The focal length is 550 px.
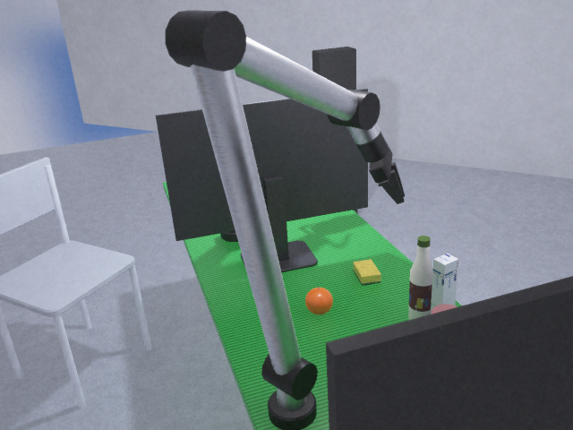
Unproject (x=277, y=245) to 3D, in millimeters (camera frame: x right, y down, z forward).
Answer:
(-29, 92, 1694)

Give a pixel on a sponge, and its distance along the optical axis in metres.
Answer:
[366,272], 1.585 metres

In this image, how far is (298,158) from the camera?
1.629m

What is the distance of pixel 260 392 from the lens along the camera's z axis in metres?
1.216

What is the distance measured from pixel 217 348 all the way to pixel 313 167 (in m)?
1.134

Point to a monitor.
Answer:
[288,167]

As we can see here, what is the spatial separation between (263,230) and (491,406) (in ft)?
1.437

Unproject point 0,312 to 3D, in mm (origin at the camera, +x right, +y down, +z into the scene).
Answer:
(-1138, 386, 2194)

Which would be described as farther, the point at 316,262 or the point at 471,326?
the point at 316,262

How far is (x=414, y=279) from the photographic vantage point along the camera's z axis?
1358 mm

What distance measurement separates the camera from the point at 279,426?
1.111 metres

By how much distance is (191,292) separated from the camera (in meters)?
2.860

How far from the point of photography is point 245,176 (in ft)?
2.761

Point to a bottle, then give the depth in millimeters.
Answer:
(421,280), 1347 millimeters

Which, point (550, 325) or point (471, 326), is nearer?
point (471, 326)

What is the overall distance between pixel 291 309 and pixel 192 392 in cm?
90.9

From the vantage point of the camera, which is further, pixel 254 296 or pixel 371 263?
pixel 371 263

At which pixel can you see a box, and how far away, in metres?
[444, 280], 1.298 metres

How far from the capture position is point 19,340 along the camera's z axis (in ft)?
8.438

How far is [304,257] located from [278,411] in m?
0.675

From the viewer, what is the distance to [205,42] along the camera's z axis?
70.9 centimetres
